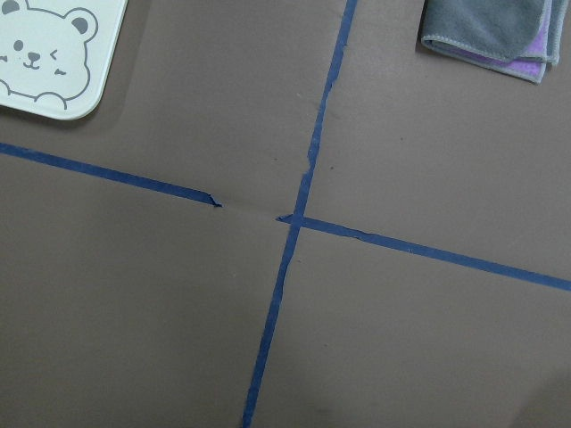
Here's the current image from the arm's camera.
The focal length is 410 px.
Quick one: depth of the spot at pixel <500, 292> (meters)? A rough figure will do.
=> 0.40
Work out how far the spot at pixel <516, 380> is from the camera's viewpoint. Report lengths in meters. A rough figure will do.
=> 0.40
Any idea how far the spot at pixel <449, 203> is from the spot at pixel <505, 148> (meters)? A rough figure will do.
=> 0.08
